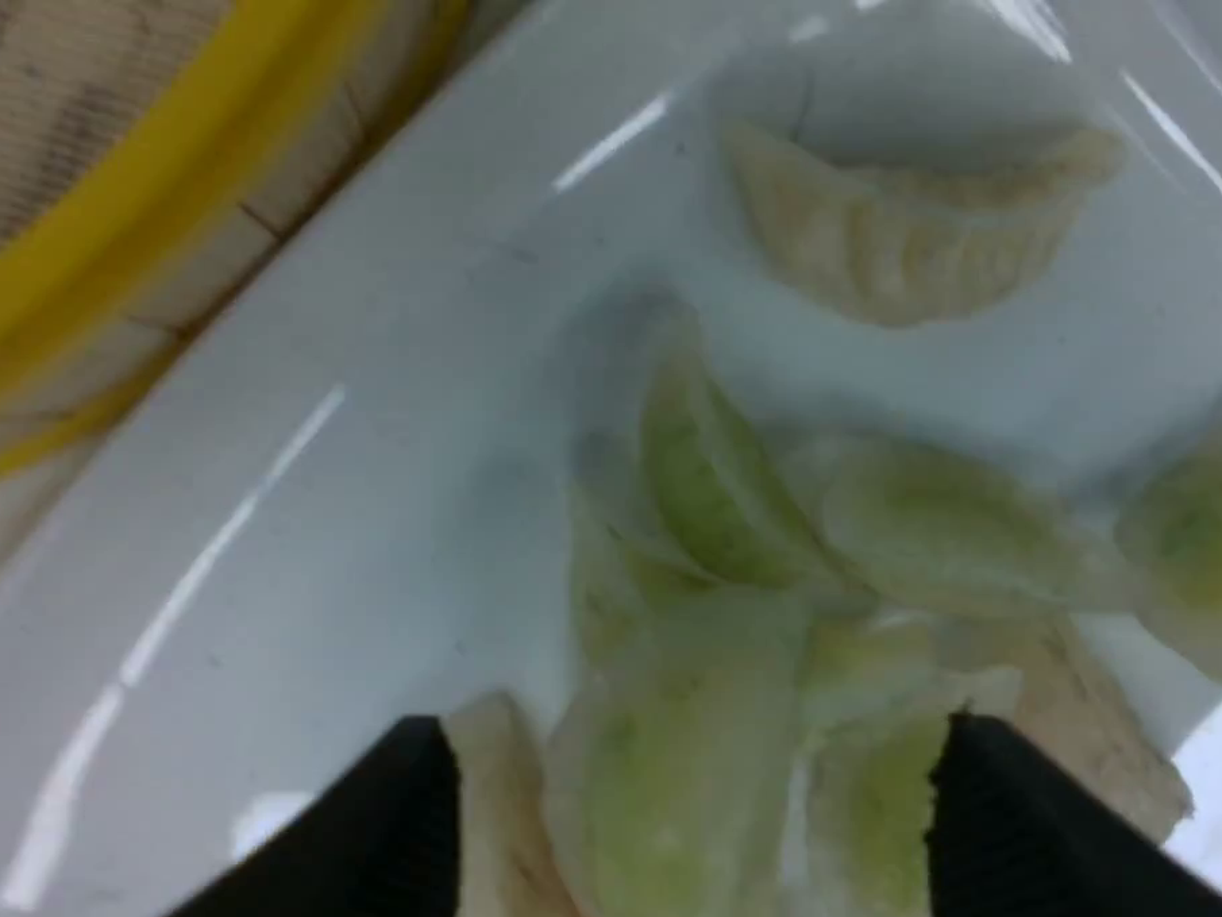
* **Distance (the plate at column 286, row 575, the pale green dumpling at column 966, row 544):** 96 mm
* **the pale green dumpling at column 966, row 544 range from camera:** 176 mm
* **the pale green dumpling at column 966, row 544 physical width:** 23 mm
* **the pale green dumpling at column 966, row 544 size along longest axis:** 49 mm
